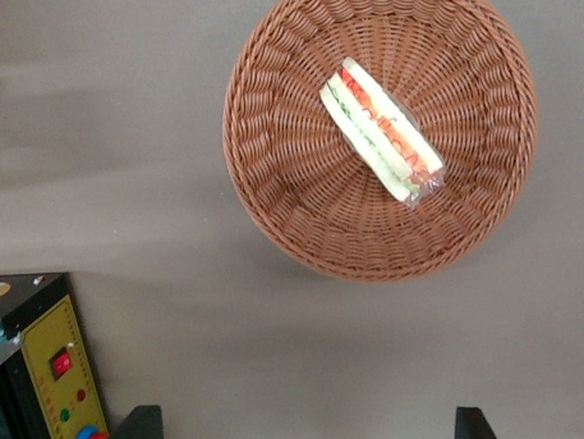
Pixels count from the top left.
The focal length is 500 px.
Q: How far is the sandwich located at (382,129) from where the picture was taken? Round it. Answer in a sentence.
A: From where the picture was taken, the sandwich located at (382,129) is about 0.42 metres away.
Q: need width of the sandwich located at (382,129)
Round it. Answer in a sentence.
A: The estimated width of the sandwich located at (382,129) is 0.05 metres.
